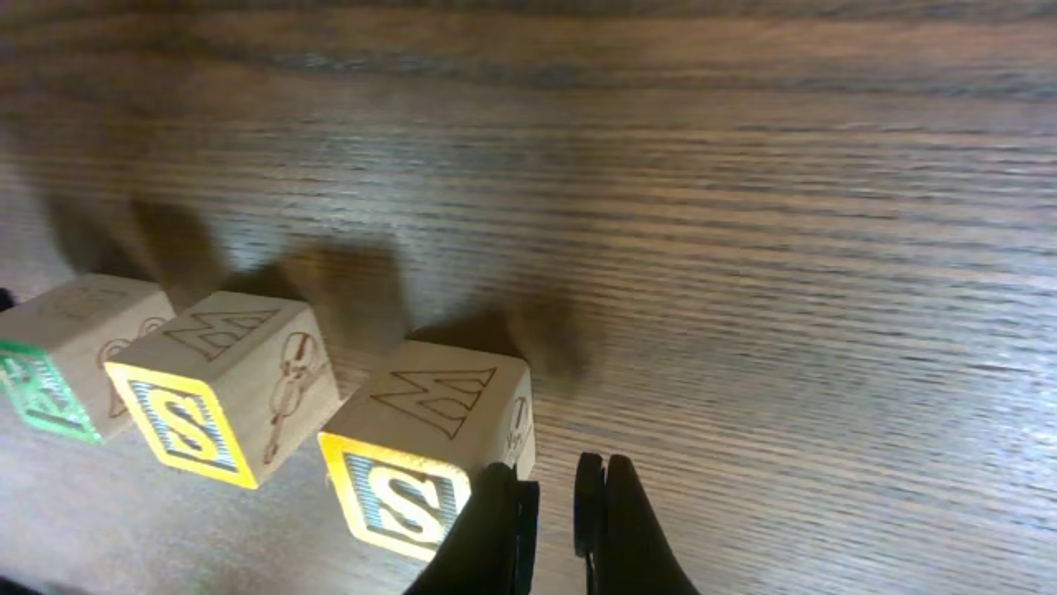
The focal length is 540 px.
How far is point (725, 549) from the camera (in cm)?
11.8
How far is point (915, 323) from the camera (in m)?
0.08
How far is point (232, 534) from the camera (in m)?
0.20
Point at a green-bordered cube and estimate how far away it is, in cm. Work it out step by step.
Pixel: (71, 328)
Endpoints: (57, 431), (96, 274)
Span in pixels = √((96 - 57)² + (431 - 274)²) = 162 px
Actual span ≈ 4.1 cm
Depth = focal length · actual span / span in pixels = 540 · 4.1 / 162 = 13.7 cm
